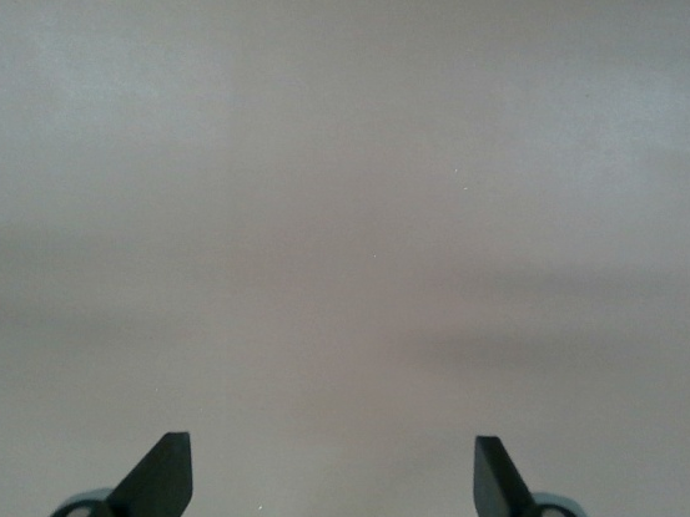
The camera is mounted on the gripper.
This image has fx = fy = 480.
Camera-to-pixel (349, 403) range? Roughly is fine. Reply in plain English. Answer: The camera is separated from pixel (349, 403) by 58 cm.
Range to pixel (617, 435)? Roughly is fine. Reply in plain English. Answer: The photo places pixel (617, 435) at a depth of 59 cm.
What distance is pixel (518, 40) from the camera at? Roughly is fine. Reply in plain English. Answer: The estimated depth of pixel (518, 40) from the camera is 50 cm.
Guess how far pixel (669, 56) is from the lens. Roughly is fine. Reply in plain English. Answer: In this image, the depth of pixel (669, 56) is roughly 50 cm.
